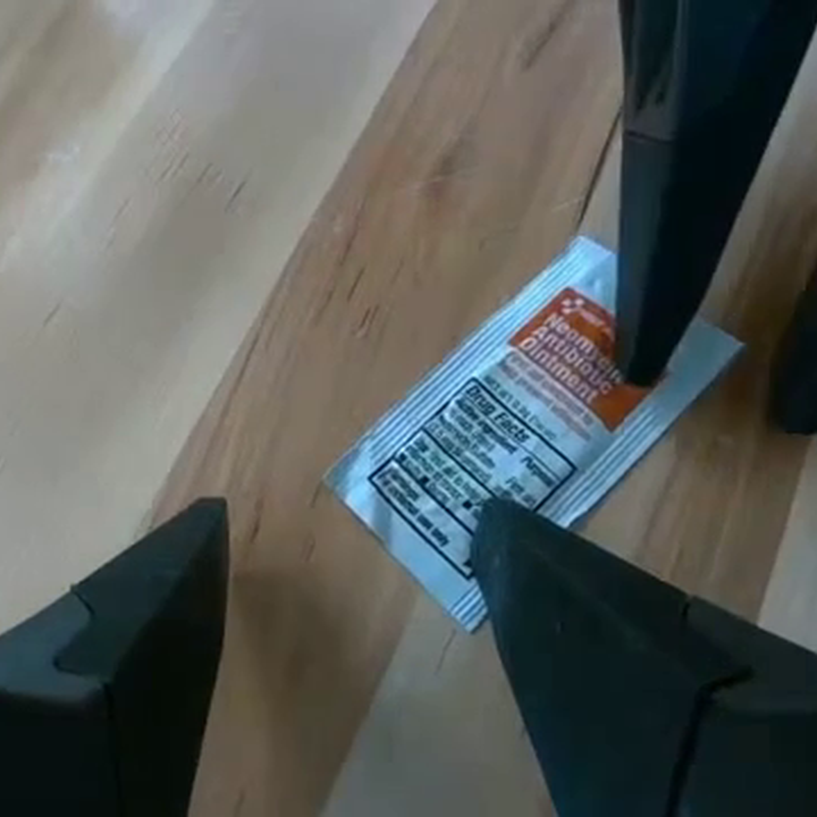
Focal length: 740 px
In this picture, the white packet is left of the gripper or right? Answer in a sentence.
Compared with the jaws, the white packet is off to the right.
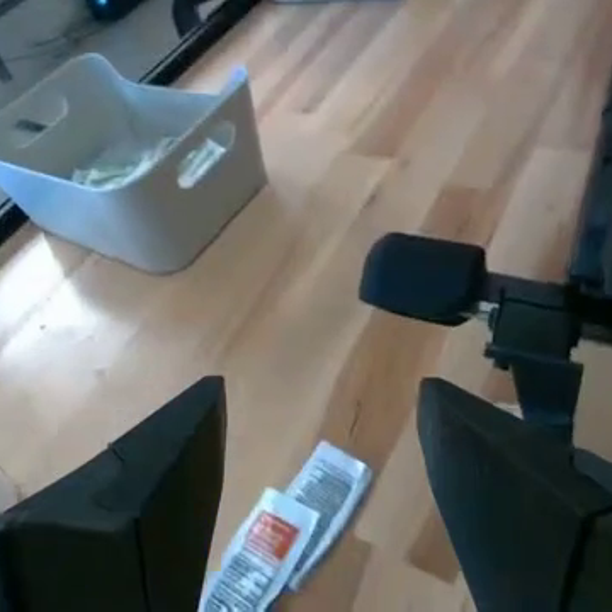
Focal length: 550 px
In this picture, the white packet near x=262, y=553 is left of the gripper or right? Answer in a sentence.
Compared with the jaws, the white packet near x=262, y=553 is off to the left.
